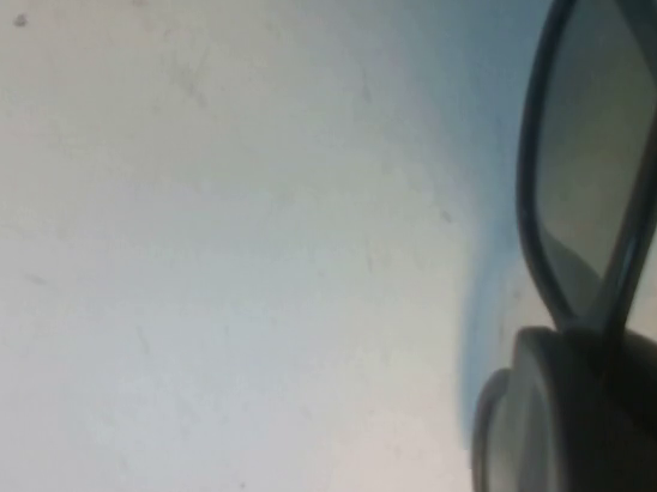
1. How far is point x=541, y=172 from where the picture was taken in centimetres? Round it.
roughly 16 cm
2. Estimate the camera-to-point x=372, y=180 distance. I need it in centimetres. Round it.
roughly 16 cm
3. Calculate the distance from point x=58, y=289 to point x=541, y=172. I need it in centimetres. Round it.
roughly 11 cm
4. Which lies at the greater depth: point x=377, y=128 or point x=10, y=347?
point x=10, y=347
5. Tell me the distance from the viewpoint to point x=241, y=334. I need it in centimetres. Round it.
roughly 17 cm
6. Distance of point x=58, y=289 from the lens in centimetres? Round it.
roughly 17 cm
